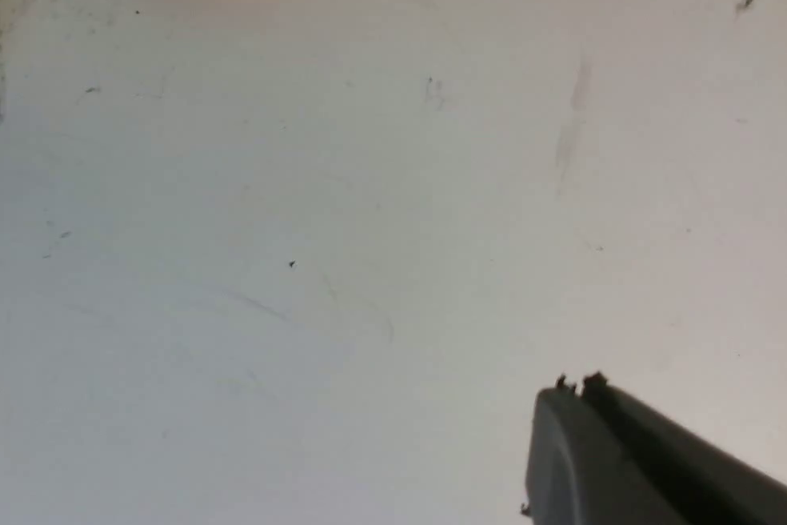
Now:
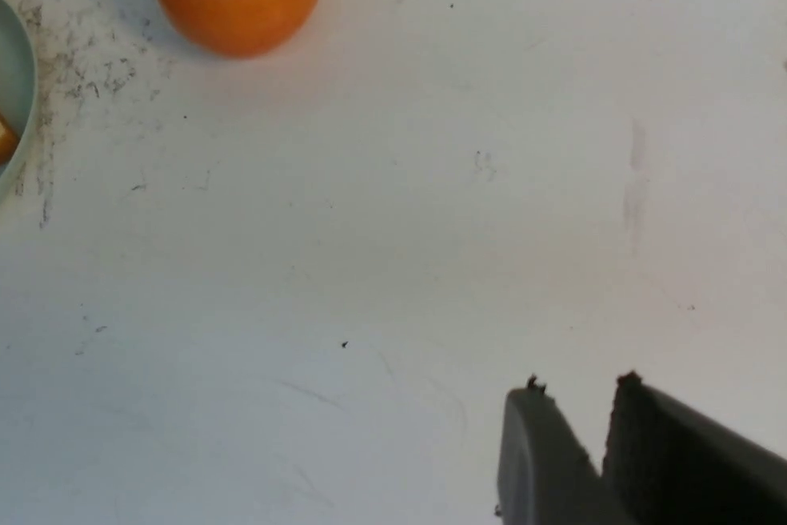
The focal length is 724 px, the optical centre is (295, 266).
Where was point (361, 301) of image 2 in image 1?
[306, 224]
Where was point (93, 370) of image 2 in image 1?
[59, 275]
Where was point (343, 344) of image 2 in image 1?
[290, 264]
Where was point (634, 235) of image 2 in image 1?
[560, 176]
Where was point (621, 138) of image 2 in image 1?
[566, 74]
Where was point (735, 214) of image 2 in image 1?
[653, 162]
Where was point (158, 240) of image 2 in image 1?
[115, 149]
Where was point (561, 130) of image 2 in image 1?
[511, 61]
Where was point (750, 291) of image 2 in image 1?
[650, 237]
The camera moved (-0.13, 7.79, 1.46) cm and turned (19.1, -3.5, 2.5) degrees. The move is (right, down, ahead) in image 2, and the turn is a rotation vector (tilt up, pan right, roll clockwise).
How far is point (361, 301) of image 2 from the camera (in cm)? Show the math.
Match in image 1: (306, 224)
Lens distortion: small
Corrected for the turn = (306, 224) rotated by (-19.1, 3.5, -2.5) degrees = (356, 469)
Parallax in y = 469 - 301 = 168 px
Pixels from centre = 469 - 266 = 203 px
Depth = (focal length * move down - pixels from centre * move ahead) / parallax = (724 * 7.79 - 203 * 1.46) / 168 = (5639.96 - 296.38) / 168 = 5343.58 / 168 = 31.8 cm
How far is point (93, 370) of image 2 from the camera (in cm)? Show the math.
Match in image 1: (59, 275)
Lens distortion: small
Corrected for the turn = (59, 275) rotated by (-19.1, 3.5, -2.5) degrees = (100, 534)
Parallax in y = 534 - 370 = 164 px
Pixels from centre = 534 - 266 = 268 px
Depth = (focal length * move down - pixels from centre * move ahead) / parallax = (724 * 7.79 - 268 * 1.46) / 164 = (5639.96 - 391.28) / 164 = 5248.68 / 164 = 32.0 cm
